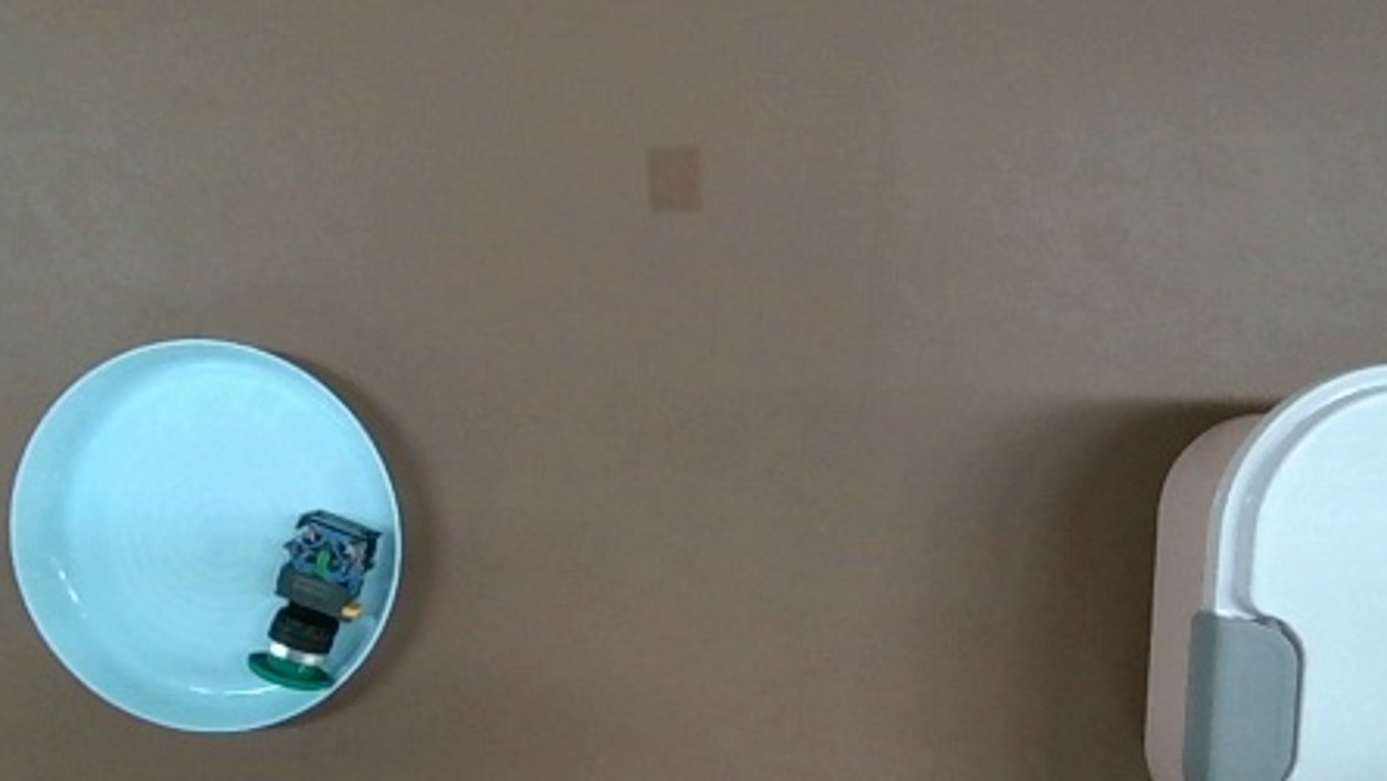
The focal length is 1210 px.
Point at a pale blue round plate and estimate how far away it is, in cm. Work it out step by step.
Pixel: (169, 474)
Endpoints: (66, 394), (349, 678)
Apparent size = √((349 - 66)² + (678 - 394)²) = 401 px
Actual size ≈ 18.5 cm
Distance = focal length × actual size / apparent size = 1210 × 18.5 / 401 = 55.8 cm
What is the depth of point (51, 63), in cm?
55.3
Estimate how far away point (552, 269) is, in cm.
55.6
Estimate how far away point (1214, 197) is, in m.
0.542
